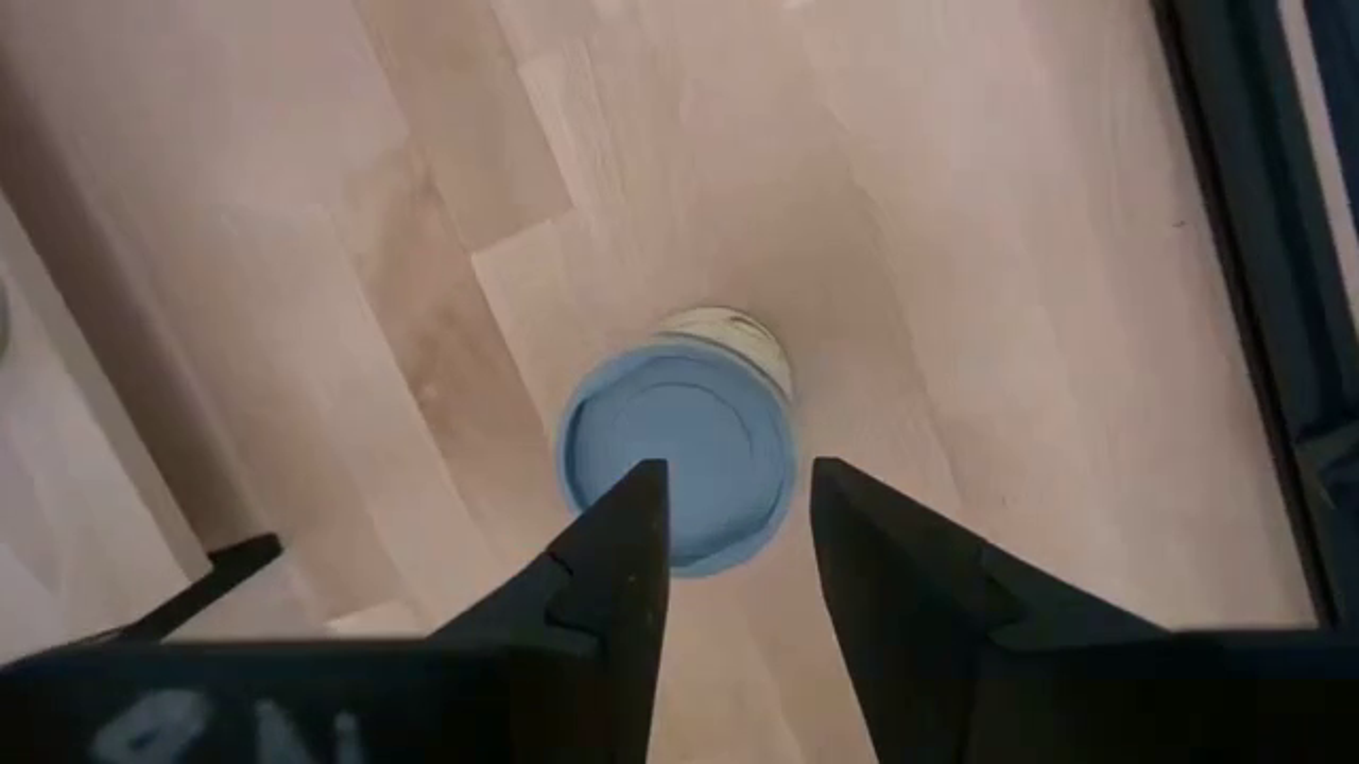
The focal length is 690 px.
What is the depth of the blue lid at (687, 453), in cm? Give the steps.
Actual span ≈ 6.3 cm
Edge pixels: (580, 385), (784, 515)
Apparent span = √((784 − 580)² + (515 − 385)²) = 242 px
Depth = focal length × actual span ÷ apparent span = 690 × 6.3 ÷ 242 = 18.0 cm
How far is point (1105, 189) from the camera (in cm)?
22.6
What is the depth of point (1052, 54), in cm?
21.9
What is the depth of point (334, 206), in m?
0.269
